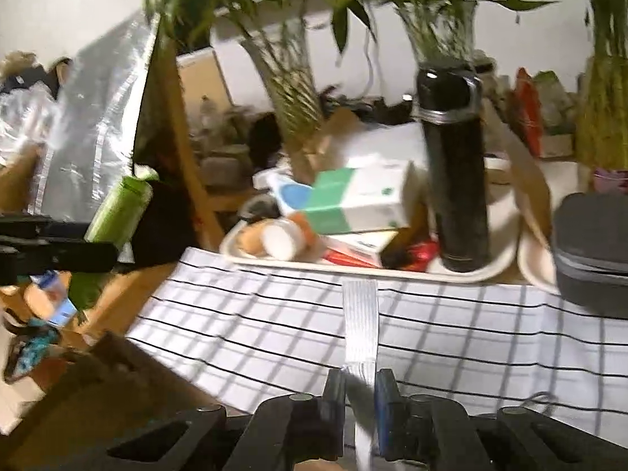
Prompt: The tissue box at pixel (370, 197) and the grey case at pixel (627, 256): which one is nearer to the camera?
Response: The grey case.

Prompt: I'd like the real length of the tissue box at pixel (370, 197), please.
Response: 146mm.

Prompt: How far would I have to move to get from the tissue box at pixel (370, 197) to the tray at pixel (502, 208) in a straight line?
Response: 206mm.

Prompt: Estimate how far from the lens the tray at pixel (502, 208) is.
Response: 583mm.

